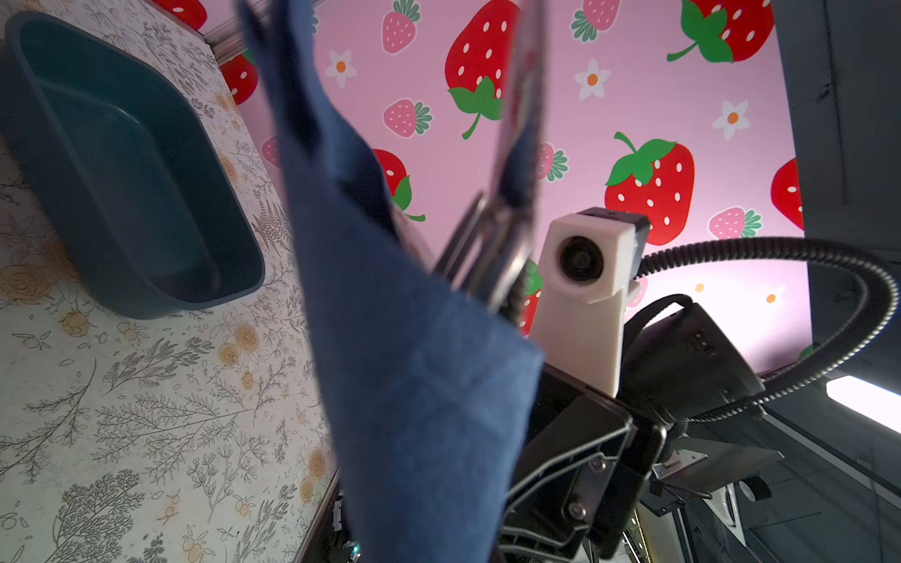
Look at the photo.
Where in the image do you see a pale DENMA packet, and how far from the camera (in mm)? I can't answer that: there isn't a pale DENMA packet in the photo.
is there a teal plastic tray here yes
